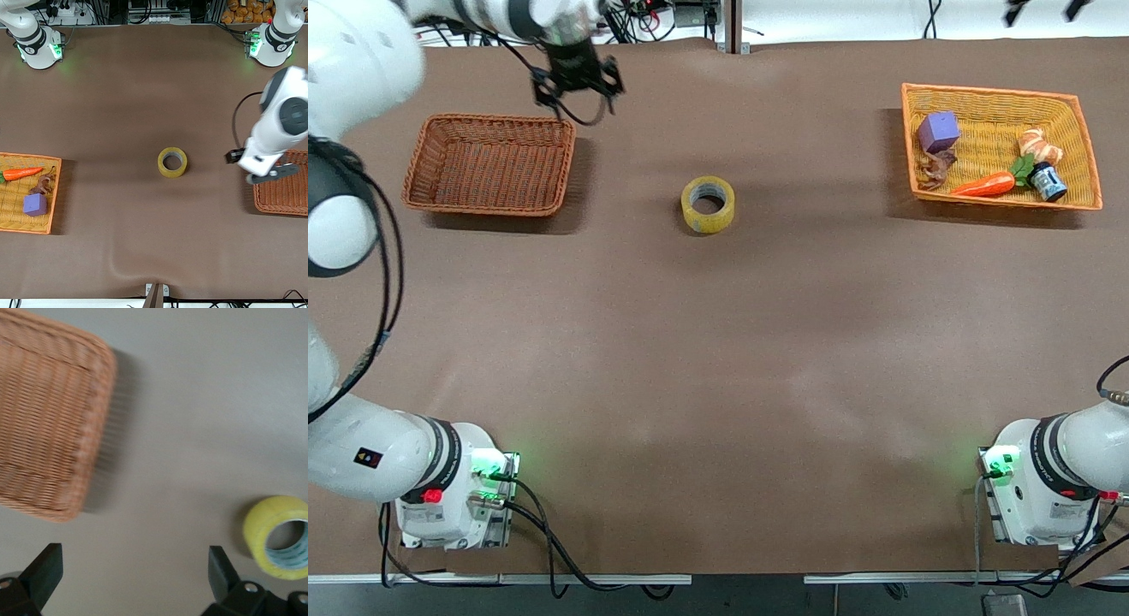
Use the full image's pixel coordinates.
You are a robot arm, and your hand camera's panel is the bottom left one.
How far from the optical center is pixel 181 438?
362 mm

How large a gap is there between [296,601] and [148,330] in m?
0.335

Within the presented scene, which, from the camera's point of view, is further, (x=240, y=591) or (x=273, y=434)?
(x=273, y=434)

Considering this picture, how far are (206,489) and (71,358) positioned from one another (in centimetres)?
26.5

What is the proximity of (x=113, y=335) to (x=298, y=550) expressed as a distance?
16.09 inches

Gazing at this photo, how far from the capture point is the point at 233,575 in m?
0.115

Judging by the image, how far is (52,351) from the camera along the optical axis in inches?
12.78

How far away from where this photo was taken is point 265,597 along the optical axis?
9.9cm

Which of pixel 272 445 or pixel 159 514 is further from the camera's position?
pixel 159 514

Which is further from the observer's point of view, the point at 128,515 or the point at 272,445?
the point at 128,515

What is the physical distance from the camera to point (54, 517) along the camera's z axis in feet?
1.104

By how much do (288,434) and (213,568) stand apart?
28.3cm

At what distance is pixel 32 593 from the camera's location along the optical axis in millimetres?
113

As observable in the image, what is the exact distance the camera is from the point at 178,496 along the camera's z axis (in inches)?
15.07

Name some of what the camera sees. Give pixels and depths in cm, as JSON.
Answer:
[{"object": "brown wicker basket", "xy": [21, 430], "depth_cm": 37.0}]

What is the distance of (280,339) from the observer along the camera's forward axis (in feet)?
1.063

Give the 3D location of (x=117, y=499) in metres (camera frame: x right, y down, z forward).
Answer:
(-0.057, 0.058, 0.389)

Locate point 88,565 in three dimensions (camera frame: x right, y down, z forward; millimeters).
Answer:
(-113, 178, 422)
